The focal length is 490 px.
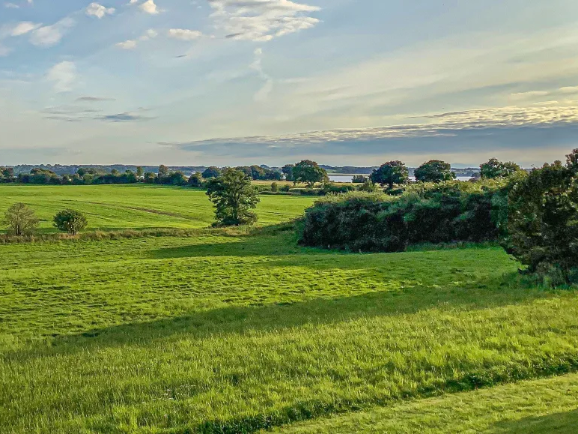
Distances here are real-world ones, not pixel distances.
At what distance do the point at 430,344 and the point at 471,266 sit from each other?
16.4 m

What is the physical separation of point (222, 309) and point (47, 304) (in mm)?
8065

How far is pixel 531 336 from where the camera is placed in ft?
45.2

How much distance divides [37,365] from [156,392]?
15.7 feet

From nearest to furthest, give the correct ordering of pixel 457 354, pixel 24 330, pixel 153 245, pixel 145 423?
pixel 145 423, pixel 457 354, pixel 24 330, pixel 153 245

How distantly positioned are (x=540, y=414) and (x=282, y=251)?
37202 millimetres

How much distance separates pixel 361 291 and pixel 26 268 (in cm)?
2330

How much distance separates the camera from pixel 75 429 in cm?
921

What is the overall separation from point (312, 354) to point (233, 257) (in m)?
23.8

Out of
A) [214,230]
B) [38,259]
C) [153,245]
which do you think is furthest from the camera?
[214,230]

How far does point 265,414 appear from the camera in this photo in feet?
31.4

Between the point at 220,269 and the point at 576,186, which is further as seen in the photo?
the point at 220,269

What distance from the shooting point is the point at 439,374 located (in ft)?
37.2

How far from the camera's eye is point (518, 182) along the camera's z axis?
23532 mm

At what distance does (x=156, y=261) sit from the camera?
33249mm

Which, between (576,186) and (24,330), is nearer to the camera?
(24,330)

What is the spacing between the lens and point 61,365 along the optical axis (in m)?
13.4

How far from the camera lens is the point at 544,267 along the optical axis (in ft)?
74.2

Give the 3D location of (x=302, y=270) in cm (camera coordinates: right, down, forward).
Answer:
(84, 326, 2937)

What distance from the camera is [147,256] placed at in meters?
40.7

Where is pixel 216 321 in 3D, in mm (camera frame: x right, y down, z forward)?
(-2779, 4032, 18671)

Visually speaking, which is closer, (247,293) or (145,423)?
(145,423)

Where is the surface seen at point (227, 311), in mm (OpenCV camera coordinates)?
(-2555, 3902, 20077)
